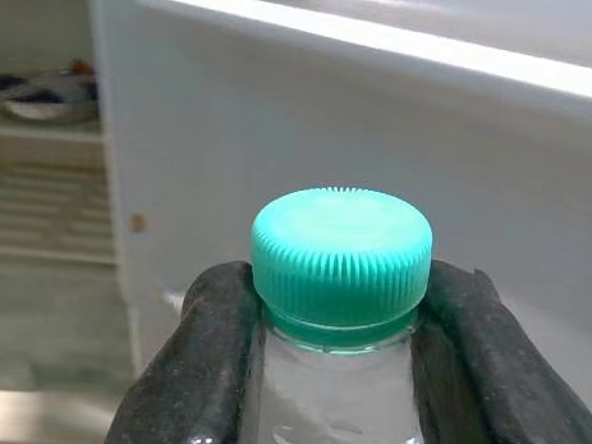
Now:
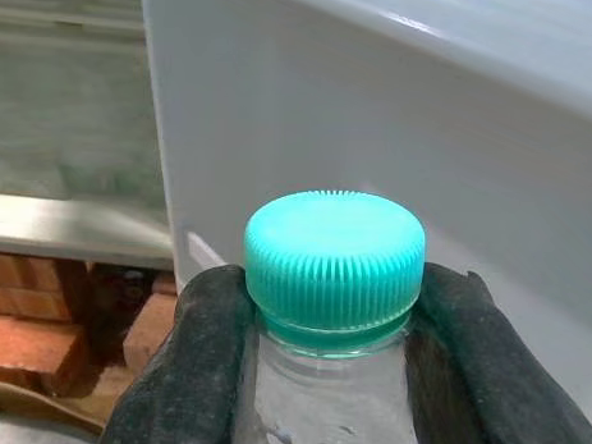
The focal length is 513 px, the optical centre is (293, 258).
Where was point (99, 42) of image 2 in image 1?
[73, 272]
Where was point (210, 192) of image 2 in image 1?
hidden
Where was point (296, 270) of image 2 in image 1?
moved
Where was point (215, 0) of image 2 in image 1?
hidden
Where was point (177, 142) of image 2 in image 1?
hidden
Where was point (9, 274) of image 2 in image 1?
out of view
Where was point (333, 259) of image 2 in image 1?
moved
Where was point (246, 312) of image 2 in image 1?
on the gripper
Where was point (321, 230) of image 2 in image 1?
moved
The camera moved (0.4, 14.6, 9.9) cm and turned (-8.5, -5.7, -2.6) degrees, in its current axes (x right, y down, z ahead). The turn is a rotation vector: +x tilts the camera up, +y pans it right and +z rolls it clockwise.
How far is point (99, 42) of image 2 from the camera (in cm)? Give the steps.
Match in image 1: (73, 272)
Lens distortion: small
With the camera's turn undone = (73, 272) rotated by (8.5, 5.7, 2.6) degrees = (131, 188)
Shift in y = 188 - 42 = 146 px
Pixels from centre = 188 - 258 = -70 px
Depth = (focal length · move down - pixels from centre · move ahead) / shift = (513 · 14.6 - (-70) · 9.9) / 146 = (7489.8 - (-693)) / 146 = 8182.8 / 146 = 56.0 cm
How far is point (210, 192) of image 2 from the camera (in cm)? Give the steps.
Match in image 1: hidden, so can't triangulate
Depth by eye ≈ 41.5 cm
